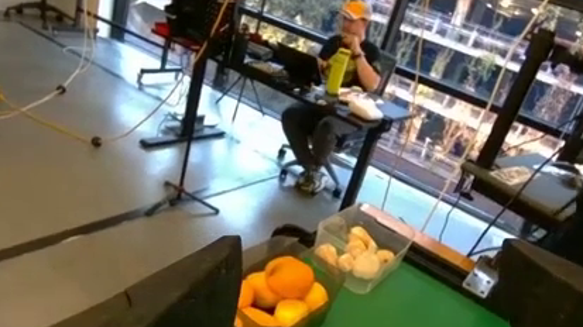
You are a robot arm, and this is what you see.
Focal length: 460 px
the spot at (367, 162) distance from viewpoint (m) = 2.53
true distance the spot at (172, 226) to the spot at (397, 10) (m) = 2.21
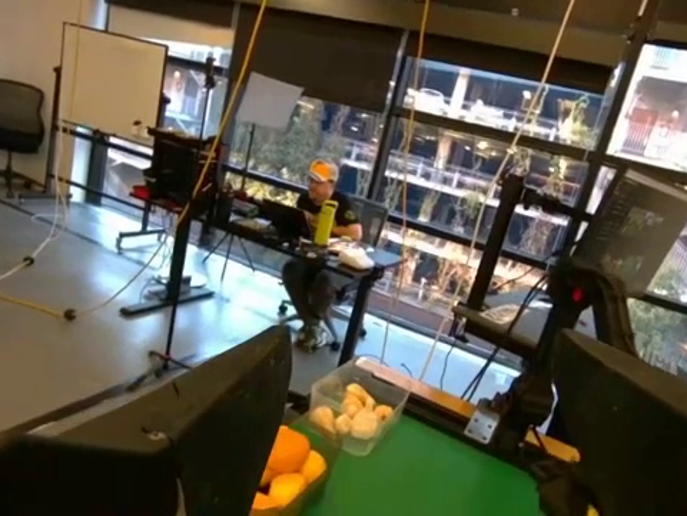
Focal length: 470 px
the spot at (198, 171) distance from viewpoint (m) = 2.51
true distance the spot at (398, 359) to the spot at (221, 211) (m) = 1.49
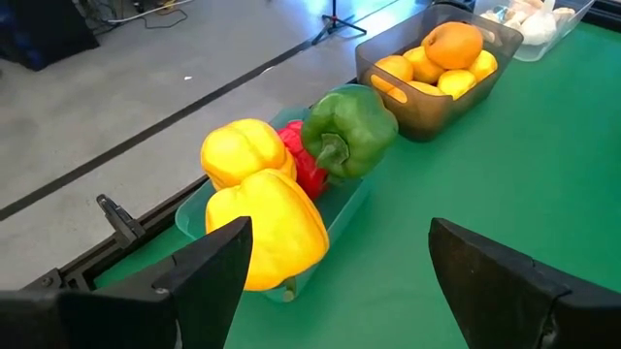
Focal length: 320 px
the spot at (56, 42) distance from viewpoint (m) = 2.11
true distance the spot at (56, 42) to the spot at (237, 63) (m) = 1.27
